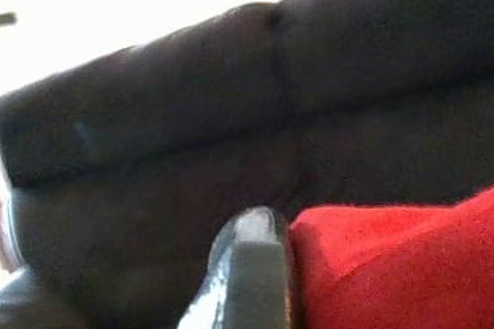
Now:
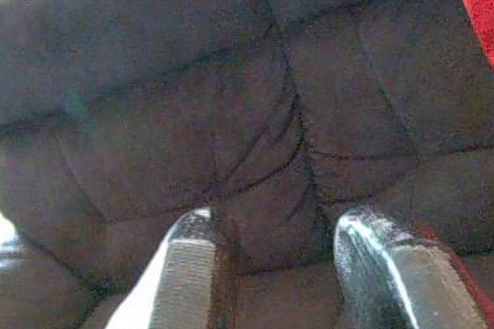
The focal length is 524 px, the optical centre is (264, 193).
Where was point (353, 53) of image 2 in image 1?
[351, 138]
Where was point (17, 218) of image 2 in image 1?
[37, 259]
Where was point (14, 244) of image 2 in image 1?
[29, 283]
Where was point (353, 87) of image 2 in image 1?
[349, 163]
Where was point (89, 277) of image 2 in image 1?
[99, 317]
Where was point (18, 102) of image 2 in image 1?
[65, 159]
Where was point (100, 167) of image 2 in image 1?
[128, 218]
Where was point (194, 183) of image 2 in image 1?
[210, 236]
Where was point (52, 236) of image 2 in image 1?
[68, 279]
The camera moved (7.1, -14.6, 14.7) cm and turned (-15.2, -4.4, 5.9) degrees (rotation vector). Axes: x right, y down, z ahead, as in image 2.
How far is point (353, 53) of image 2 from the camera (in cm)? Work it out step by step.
Match in image 1: (351, 138)
Lens distortion: small
With the camera's turn undone = (351, 138) rotated by (15.2, 4.4, -5.9) degrees = (386, -24)
Disparity in y = -24 − 53 = -77 px
Pixels from centre = -24 − 193 = -217 px
Depth = (focal length × move down − pixels from centre × move ahead) ÷ disparity = (524 × (-14.6) − (-217) × 14.7) ÷ (-77) = (-7650.4 − (-3189.9)) ÷ (-77) = -4460.5 ÷ (-77) = 57.9 cm
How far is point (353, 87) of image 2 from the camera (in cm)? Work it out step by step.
Match in image 1: (349, 163)
Lens distortion: small
With the camera's turn undone = (349, 163) rotated by (15.2, 4.4, -5.9) degrees = (386, 5)
Disparity in y = 5 − 87 = -82 px
Pixels from centre = 5 − 193 = -188 px
Depth = (focal length × move down − pixels from centre × move ahead) ÷ disparity = (524 × (-14.6) − (-188) × 14.7) ÷ (-82) = (-7650.4 − (-2763.6)) ÷ (-82) = -4886.8 ÷ (-82) = 59.6 cm
